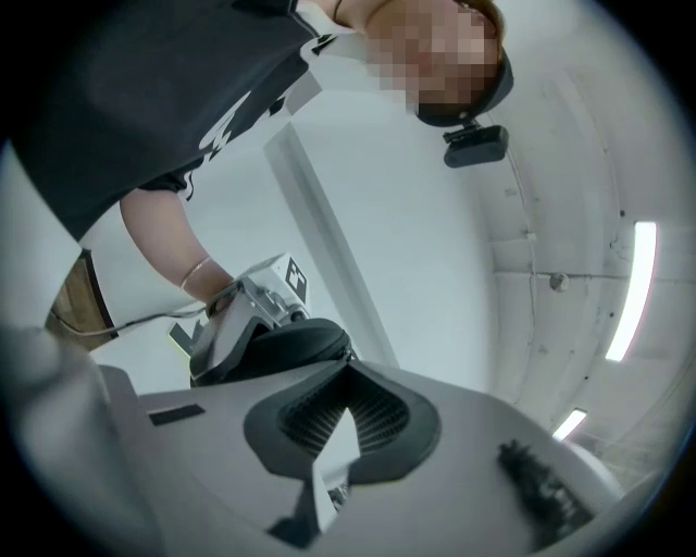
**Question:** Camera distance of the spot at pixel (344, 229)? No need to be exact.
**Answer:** 76 cm.

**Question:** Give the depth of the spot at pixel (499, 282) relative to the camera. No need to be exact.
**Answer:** 150 cm.

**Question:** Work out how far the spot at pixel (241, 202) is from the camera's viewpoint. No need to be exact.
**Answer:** 68 cm.

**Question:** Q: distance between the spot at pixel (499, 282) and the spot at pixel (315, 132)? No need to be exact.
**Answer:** 222 cm.

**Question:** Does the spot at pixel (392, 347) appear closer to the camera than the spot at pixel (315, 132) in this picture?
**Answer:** No.

